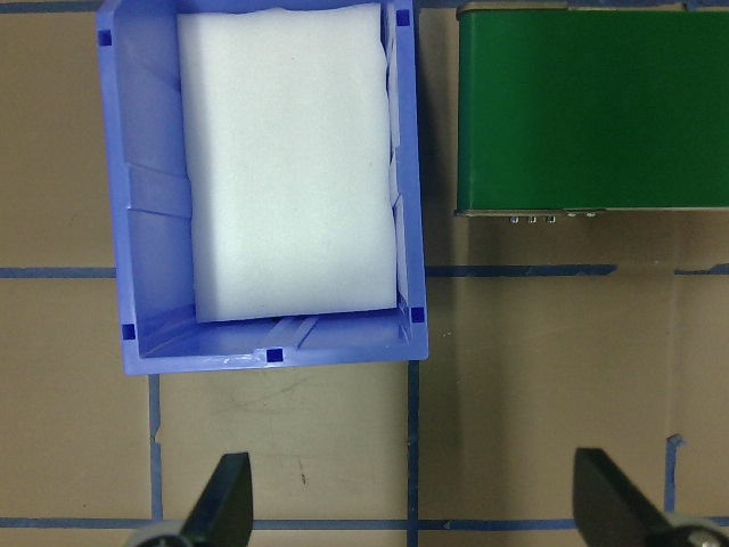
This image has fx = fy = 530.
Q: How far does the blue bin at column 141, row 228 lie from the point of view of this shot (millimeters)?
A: 356
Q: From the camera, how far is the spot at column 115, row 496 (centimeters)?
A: 49.3
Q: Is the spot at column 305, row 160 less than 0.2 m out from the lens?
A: Nope
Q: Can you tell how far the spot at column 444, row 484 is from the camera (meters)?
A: 0.484
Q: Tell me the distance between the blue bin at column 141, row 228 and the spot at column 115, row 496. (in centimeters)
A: 28.8
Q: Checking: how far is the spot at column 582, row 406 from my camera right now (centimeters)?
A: 47.7
